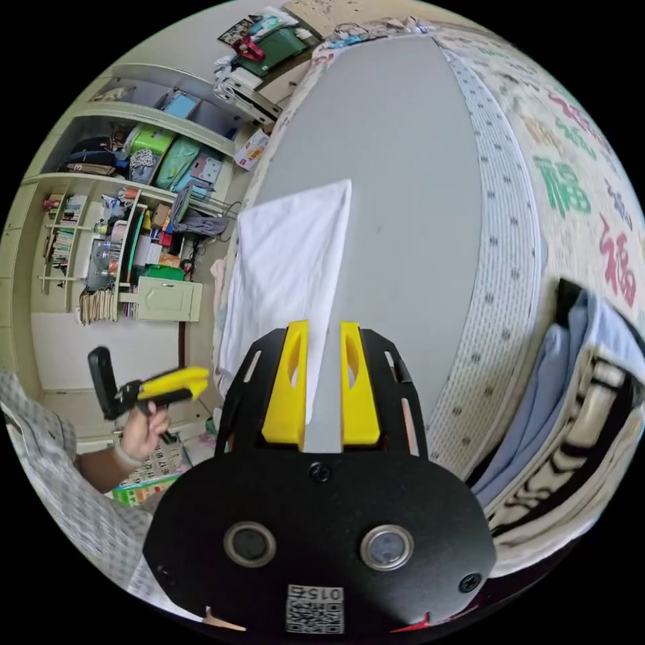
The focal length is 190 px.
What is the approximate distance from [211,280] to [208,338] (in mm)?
550

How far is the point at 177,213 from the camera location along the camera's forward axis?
100.0cm

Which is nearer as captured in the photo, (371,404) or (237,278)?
(371,404)

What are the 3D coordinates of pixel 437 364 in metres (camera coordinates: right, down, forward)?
(0.123, 0.039, 0.186)

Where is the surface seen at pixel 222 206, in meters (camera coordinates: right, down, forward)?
(-0.976, -1.173, 1.457)

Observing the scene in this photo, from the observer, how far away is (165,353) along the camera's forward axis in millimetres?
1979

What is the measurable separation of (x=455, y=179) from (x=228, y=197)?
2070 mm

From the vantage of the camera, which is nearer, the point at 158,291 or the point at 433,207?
the point at 433,207

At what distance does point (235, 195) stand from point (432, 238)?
1943 mm

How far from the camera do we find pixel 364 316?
0.23 metres

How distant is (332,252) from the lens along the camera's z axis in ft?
0.82

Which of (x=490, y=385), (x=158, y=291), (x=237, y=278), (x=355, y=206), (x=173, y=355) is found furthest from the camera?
(x=173, y=355)

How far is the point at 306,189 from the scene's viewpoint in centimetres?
28.4

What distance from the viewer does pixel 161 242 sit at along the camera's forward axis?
1419mm

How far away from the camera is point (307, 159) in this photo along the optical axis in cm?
28.8

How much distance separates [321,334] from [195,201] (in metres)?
2.02

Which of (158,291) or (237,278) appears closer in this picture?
(237,278)

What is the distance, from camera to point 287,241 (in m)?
0.30

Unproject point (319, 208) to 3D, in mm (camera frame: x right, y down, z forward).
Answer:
(-8, -188, 264)

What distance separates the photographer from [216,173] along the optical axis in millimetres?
1413

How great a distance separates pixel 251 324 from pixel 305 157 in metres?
0.35

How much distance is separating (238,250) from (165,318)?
1726mm

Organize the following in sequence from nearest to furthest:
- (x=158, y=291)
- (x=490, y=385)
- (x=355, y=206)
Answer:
(x=490, y=385)
(x=355, y=206)
(x=158, y=291)
